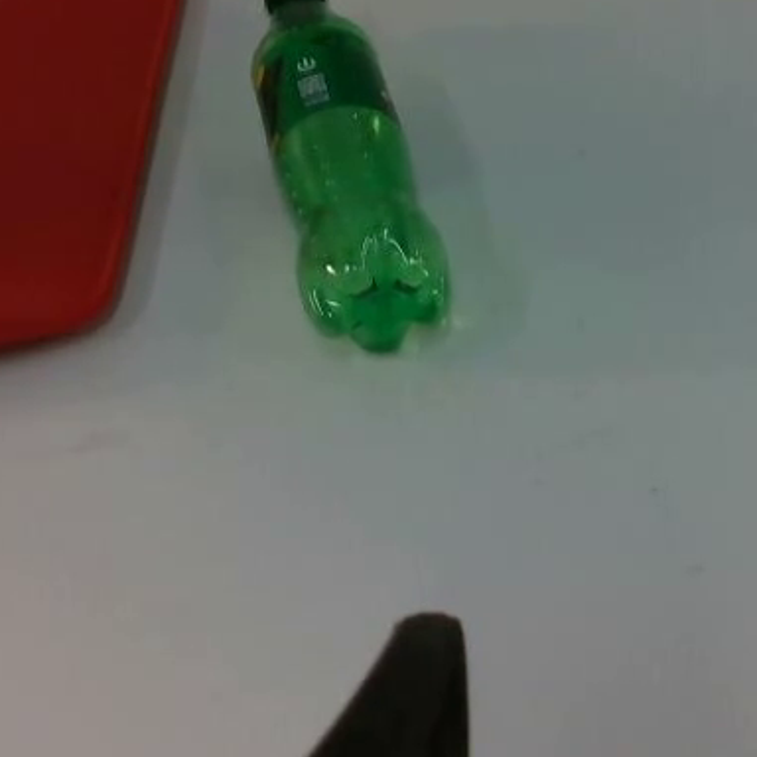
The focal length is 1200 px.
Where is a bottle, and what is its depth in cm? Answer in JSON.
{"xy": [371, 269], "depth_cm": 47.5}
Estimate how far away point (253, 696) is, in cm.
40.8
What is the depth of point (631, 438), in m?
0.475
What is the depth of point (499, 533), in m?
0.448
